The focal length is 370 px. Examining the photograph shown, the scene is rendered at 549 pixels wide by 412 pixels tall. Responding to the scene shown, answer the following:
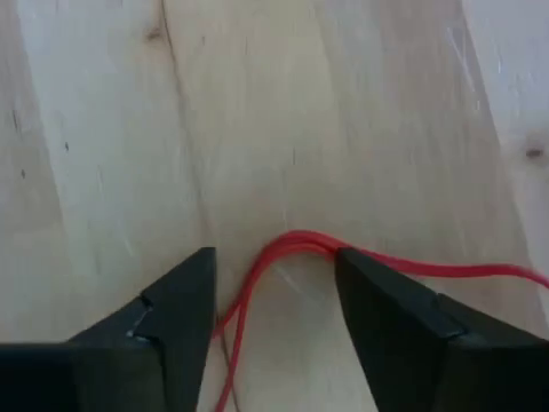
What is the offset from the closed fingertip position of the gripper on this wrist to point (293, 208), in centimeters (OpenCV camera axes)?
(0.2, -1.7, 0.1)

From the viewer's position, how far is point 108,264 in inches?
4.30

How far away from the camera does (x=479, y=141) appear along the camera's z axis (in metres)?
0.11

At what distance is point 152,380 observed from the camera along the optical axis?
51 mm

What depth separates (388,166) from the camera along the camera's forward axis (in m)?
0.11

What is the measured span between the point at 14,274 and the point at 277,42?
0.11m

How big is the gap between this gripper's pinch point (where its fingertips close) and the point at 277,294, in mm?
9

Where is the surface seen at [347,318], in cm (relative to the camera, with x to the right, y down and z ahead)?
(1.9, 3.0, 10.1)

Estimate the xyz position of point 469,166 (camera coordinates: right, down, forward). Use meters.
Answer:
(0.057, -0.012, 0.113)

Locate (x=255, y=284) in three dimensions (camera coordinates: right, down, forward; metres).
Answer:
(-0.006, 0.023, 0.111)

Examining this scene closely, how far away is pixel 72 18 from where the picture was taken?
0.11 m

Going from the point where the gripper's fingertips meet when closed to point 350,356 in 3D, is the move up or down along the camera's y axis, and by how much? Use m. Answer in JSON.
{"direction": "down", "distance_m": 0.027}

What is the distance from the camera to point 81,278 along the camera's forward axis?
0.358ft

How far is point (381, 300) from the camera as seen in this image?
0.270 feet

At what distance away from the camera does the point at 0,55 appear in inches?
4.28

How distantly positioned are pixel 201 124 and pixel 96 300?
6.2cm

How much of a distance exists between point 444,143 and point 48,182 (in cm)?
11.9

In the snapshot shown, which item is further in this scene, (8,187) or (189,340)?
(8,187)

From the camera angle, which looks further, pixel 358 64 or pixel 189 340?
pixel 358 64

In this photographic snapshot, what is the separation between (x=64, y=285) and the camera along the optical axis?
10.9 centimetres

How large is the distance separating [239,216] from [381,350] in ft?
0.17

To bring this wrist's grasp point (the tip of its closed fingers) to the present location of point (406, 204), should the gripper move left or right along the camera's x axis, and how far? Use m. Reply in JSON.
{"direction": "right", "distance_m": 0.035}

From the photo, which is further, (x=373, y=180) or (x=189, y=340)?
(x=373, y=180)

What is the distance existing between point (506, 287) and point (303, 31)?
0.10m

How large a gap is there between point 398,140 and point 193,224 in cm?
6.6
